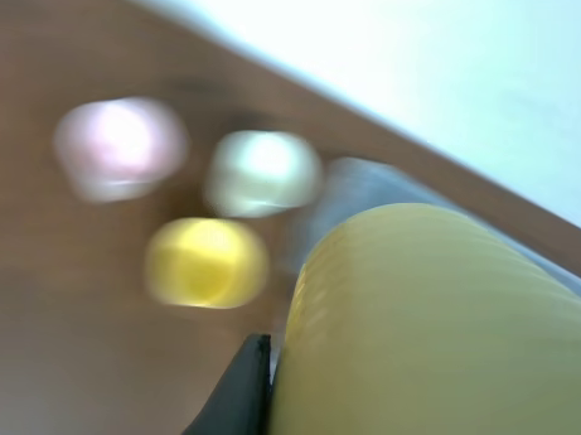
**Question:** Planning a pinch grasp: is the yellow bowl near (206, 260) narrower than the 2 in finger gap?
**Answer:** no

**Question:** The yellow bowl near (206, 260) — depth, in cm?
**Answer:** 37.2 cm

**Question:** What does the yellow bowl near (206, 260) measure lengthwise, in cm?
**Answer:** 13.2 cm

